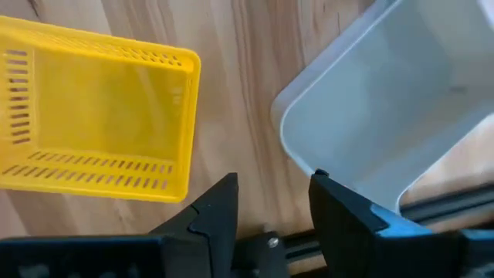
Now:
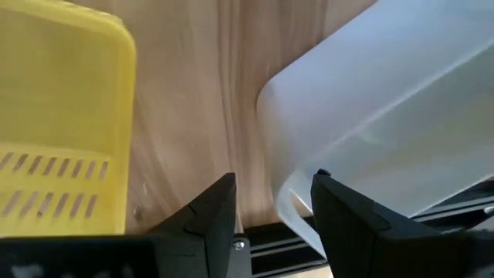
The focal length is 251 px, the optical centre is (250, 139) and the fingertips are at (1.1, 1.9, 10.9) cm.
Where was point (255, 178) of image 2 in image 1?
[279, 184]
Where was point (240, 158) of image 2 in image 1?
[264, 163]
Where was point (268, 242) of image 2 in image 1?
[303, 243]
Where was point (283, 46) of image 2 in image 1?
[280, 73]
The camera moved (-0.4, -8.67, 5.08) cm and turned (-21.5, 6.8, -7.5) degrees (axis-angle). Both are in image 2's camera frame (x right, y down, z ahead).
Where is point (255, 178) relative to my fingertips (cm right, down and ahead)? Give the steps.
Same point in image 1: (279, 184)
Lens distortion: small
Corrected for the turn = (279, 184) rotated by (21.5, -6.8, 7.5) degrees = (249, 90)
Disparity in y = 90 − 178 = -88 px
Pixels from centre = 90 − 139 = -49 px
Depth = (focal length × move down − pixels from centre × move ahead) / disparity = (251 × (-8.67) − (-49) × 5.08) / (-88) = (-2176.17 − (-248.92)) / (-88) = -1927.25 / (-88) = 21.9 cm
Right of the camera = (x − centre x) × depth / focal length = (255 − 250) × 21.9 / 251 = 0.4 cm
Down from the camera = (y − centre y) × depth / focal length = (178 − 139) × 21.9 / 251 = 3.4 cm
Offset = (right, down, depth) − fingertips = (0.4, 3.4, 21.9) − (1.1, 1.9, 10.9) = (-0.7, 1.5, 11.0) cm
Between the fingers? no
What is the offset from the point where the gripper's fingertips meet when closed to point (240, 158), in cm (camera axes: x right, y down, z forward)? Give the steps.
Same point in image 1: (264, 163)
Lens distortion: small
Corrected for the turn = (264, 163) rotated by (21.5, -6.8, 7.5) degrees = (237, 67)
Disparity in y = 67 − 158 = -91 px
Pixels from centre = 67 − 139 = -72 px
Depth = (focal length × move down − pixels from centre × move ahead) / disparity = (251 × (-8.67) − (-72) × 5.08) / (-91) = (-2176.17 − (-365.76)) / (-91) = -1810.41 / (-91) = 19.9 cm
Right of the camera = (x − centre x) × depth / focal length = (240 − 250) × 19.9 / 251 = -0.8 cm
Down from the camera = (y − centre y) × depth / focal length = (158 − 139) × 19.9 / 251 = 1.5 cm
Offset = (right, down, depth) − fingertips = (-0.8, 1.5, 19.9) − (1.1, 1.9, 10.9) = (-1.9, -0.4, 9.0) cm
Between the fingers? no
